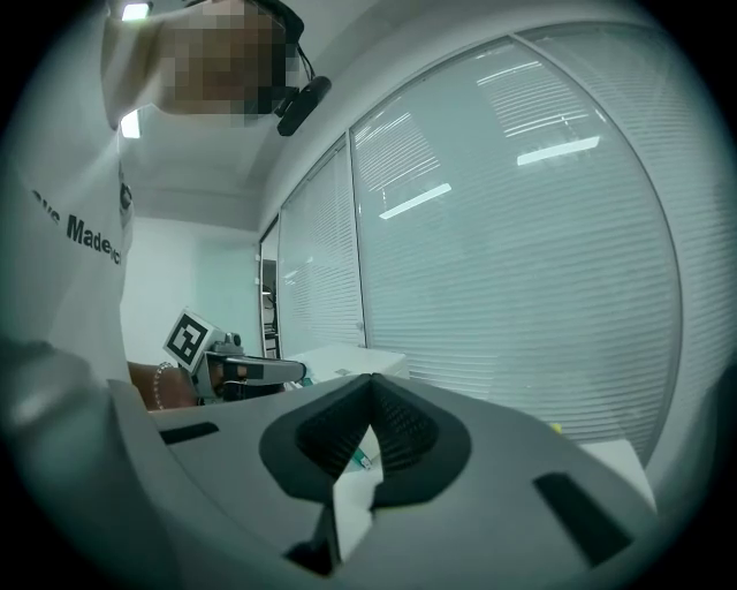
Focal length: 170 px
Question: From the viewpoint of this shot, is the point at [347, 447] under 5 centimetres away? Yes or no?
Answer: no

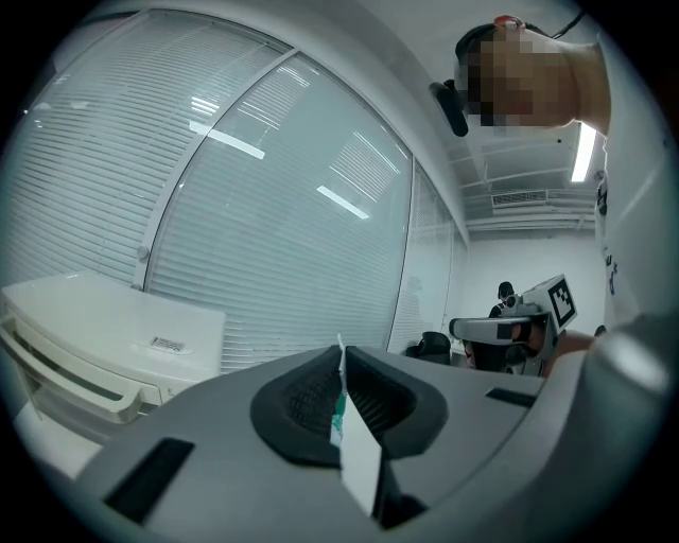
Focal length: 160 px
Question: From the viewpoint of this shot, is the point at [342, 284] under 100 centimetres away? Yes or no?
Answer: yes

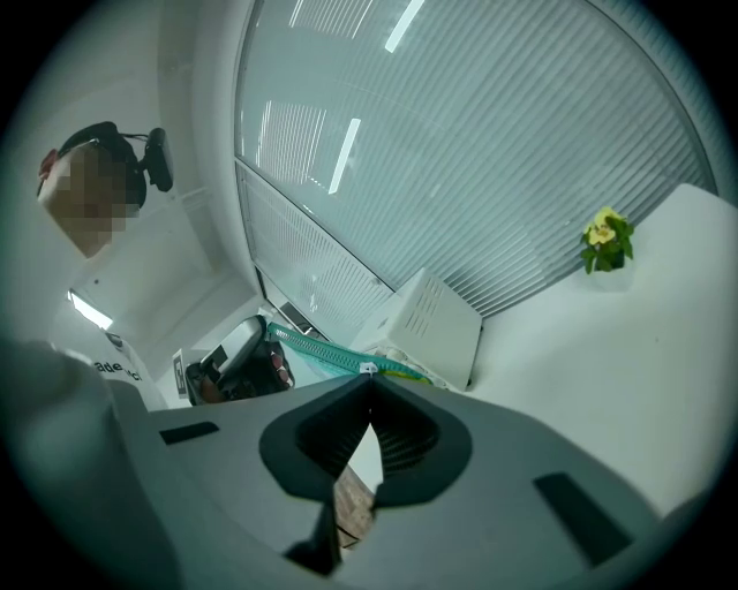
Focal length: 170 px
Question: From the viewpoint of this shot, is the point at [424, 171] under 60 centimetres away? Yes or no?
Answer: yes

